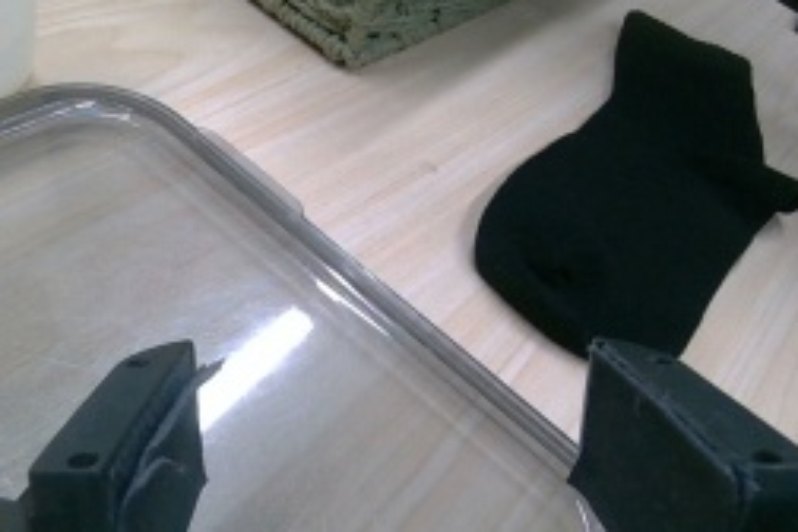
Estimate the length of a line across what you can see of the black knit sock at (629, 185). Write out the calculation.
True size ≈ 7.8 cm
Edge pixels: (565, 137), (732, 262)
Apparent size = sqrt((732 - 565)^2 + (262 - 137)^2) = 209 px
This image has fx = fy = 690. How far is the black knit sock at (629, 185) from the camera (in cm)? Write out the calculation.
Distance = focal length * true size / apparent size = 690 * 7.8 / 209 = 25.8 cm
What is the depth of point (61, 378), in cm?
15.2
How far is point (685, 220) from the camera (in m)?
0.26
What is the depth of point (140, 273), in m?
0.17
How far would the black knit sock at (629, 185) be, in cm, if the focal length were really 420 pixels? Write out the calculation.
Distance = focal length * true size / apparent size = 420 * 7.8 / 209 = 15.7 cm
